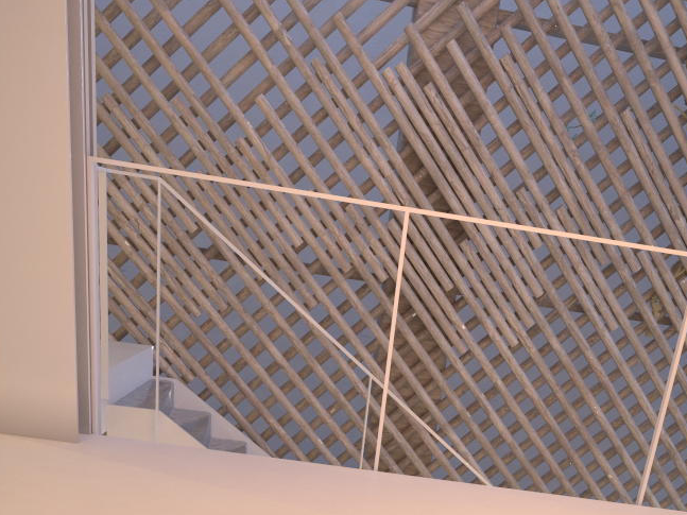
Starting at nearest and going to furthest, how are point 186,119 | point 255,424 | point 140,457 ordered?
point 140,457
point 186,119
point 255,424

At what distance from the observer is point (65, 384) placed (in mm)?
1724

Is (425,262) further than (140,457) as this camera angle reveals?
Yes

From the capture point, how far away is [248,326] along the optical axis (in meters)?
3.12

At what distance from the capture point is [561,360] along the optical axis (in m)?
3.21

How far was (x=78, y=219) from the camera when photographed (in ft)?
5.89

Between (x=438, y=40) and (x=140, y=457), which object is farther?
(x=438, y=40)

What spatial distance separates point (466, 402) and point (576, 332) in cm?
157

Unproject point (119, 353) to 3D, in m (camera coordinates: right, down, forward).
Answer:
(-0.68, 0.28, 2.86)

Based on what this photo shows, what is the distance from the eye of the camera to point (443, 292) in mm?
3229

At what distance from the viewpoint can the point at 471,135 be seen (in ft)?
10.3

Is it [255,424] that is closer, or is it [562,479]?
[562,479]

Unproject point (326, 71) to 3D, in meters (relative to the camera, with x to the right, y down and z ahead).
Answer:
(-0.04, -0.50, 3.12)

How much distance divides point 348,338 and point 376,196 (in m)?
1.62

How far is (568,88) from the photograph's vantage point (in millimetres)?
3168

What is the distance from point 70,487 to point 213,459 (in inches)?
13.7

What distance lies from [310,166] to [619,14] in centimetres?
104

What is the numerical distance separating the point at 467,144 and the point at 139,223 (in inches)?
41.5

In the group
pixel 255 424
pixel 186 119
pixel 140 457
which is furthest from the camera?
pixel 255 424

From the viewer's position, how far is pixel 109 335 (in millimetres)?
3093

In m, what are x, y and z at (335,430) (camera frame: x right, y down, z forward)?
(-0.04, 0.56, 3.15)

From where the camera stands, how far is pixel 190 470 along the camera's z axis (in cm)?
163

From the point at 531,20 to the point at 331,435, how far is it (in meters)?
1.39
